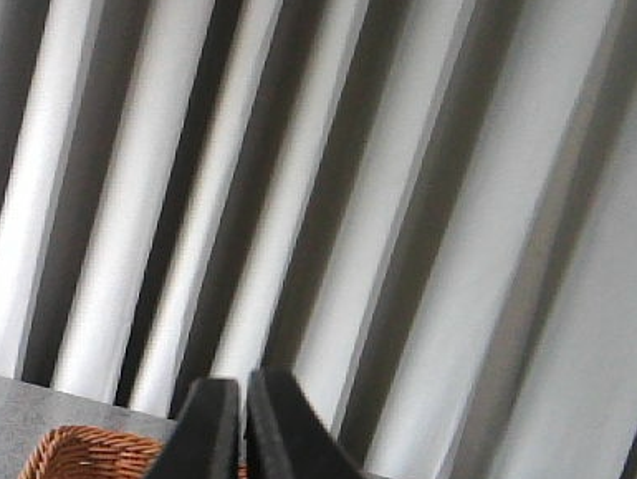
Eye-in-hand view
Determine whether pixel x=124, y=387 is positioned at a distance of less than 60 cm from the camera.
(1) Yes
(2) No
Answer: 2
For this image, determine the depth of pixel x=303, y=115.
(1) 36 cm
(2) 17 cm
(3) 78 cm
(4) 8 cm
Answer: 3
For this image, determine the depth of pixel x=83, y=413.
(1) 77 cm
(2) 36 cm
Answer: 1
